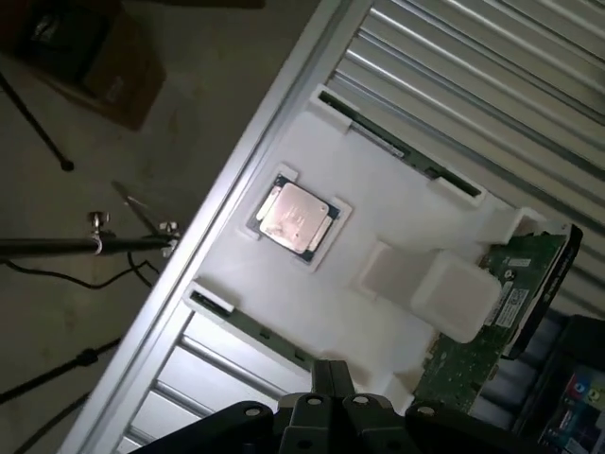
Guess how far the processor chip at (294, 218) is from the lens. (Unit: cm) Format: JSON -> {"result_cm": 27.0}
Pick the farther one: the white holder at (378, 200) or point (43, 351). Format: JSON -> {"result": "point (43, 351)"}
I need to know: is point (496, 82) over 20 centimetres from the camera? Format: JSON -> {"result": true}
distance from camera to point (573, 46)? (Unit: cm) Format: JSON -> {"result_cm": 30.2}
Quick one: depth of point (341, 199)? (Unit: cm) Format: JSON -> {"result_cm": 28.4}
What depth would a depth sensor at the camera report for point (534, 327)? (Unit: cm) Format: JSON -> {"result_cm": 21.3}
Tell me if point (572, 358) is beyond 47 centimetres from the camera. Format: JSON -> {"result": false}
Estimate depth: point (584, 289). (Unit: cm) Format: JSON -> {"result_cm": 29.4}
